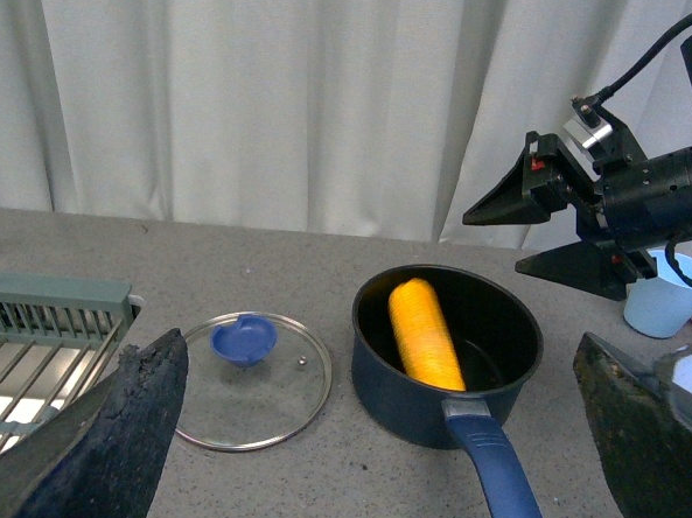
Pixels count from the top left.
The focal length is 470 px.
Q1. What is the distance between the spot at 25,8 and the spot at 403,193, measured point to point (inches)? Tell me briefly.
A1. roughly 21.3 in

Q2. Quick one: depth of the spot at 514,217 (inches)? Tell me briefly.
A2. Depth: 14.1 in.

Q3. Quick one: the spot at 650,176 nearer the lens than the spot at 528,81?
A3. yes

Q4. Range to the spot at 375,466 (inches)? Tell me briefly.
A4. The spot at 375,466 sits about 15.3 in away.

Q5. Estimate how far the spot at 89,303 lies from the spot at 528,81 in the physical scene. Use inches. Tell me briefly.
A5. Somewhere around 23.4 in.

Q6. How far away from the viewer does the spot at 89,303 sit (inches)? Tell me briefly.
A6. 21.6 in or so.

